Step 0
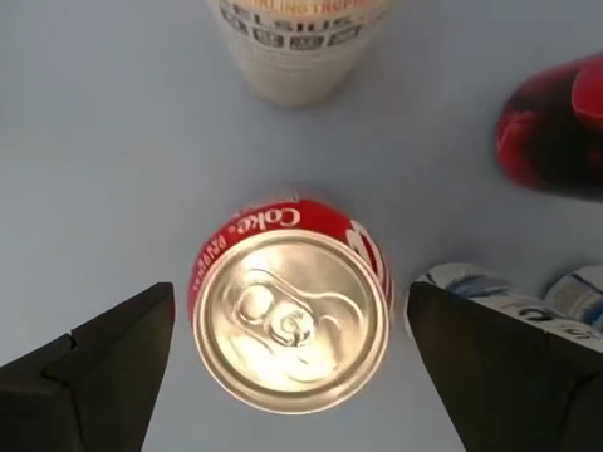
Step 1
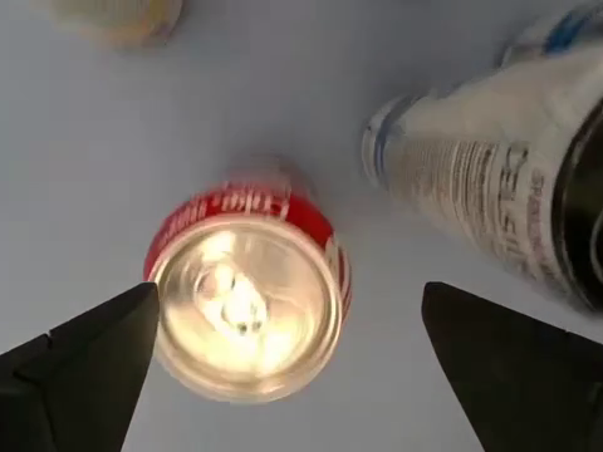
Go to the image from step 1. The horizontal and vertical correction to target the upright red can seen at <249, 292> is 1 cm to the left and 1 cm up.
